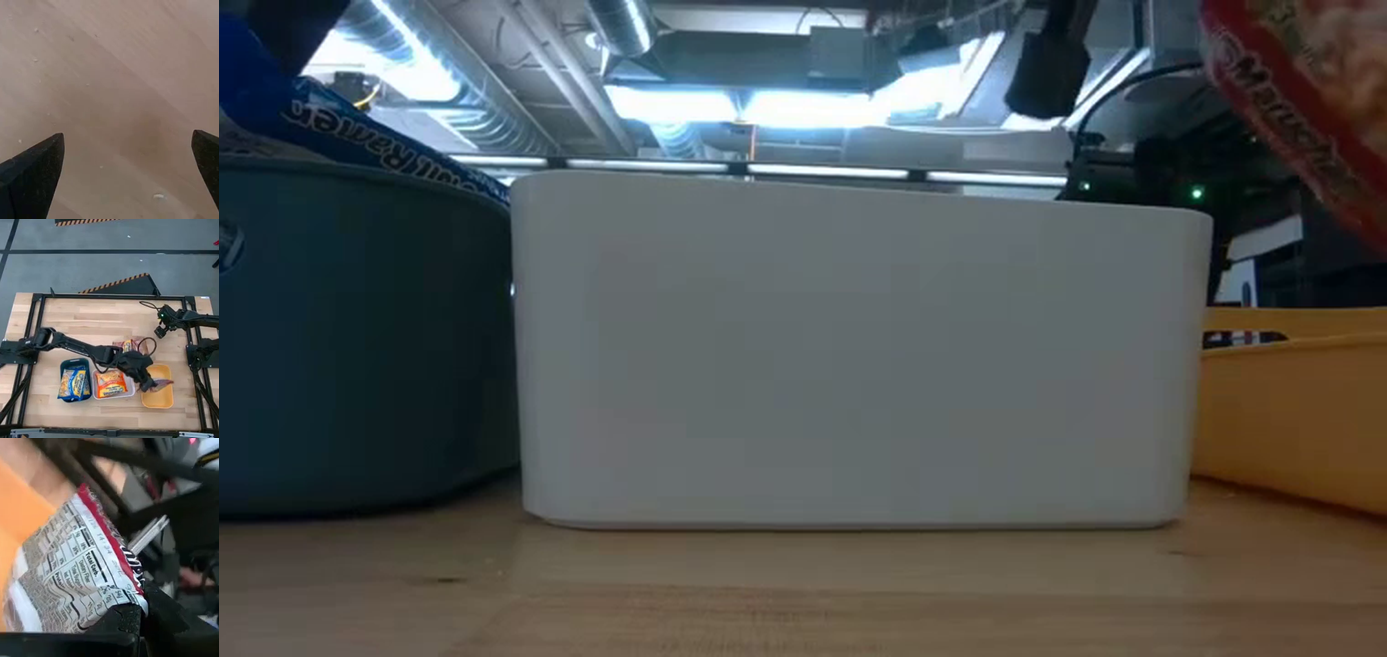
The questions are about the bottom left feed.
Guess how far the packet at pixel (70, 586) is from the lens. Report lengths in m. 0.096 m
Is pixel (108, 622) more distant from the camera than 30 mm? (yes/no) yes
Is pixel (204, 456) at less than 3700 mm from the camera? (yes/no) yes
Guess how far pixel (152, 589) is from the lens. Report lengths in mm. 91 mm
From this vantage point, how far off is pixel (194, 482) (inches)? 13.0 in
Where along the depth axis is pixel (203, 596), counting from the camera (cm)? 33.7 cm
